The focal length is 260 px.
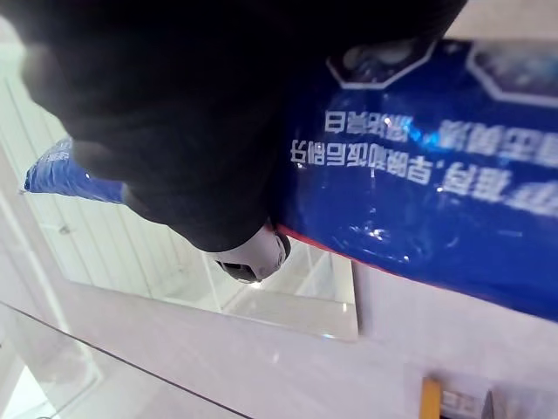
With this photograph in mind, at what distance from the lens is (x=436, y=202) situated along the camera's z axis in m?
0.063

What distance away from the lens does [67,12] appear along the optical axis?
0.106 ft

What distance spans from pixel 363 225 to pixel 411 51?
0.044m

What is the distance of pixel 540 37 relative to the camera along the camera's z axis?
0.130 m

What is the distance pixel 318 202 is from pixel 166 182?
0.044 meters

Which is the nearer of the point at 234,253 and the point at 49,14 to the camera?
the point at 49,14

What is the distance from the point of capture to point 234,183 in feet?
0.218

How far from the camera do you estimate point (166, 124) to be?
48 millimetres

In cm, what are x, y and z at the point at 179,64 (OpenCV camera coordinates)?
(-1.5, -2.5, 4.2)

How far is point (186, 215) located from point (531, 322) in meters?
0.245

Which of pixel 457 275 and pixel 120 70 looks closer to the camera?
pixel 120 70

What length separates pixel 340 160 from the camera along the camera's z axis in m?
0.073

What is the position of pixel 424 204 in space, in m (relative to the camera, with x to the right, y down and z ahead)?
(0.037, -0.003, 0.065)

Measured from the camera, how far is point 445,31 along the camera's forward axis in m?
0.063

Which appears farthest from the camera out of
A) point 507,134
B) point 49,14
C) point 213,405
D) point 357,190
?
point 213,405

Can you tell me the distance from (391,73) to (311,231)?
0.156 ft

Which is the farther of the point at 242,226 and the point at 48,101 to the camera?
the point at 242,226

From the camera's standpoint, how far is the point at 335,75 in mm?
68

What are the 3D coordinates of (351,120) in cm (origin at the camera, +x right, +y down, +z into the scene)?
(2.1, -2.6, 6.9)

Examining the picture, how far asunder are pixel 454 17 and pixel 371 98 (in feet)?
0.083

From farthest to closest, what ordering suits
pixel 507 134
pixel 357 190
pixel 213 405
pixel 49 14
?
pixel 213 405
pixel 357 190
pixel 507 134
pixel 49 14

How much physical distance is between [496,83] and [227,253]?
7.6cm

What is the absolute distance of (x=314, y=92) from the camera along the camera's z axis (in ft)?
0.233
